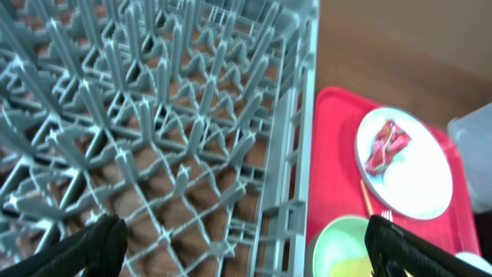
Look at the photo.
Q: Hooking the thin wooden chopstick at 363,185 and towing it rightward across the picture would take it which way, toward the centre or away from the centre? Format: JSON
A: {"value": "away from the centre"}
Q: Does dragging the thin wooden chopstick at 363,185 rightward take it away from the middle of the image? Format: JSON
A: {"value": "yes"}
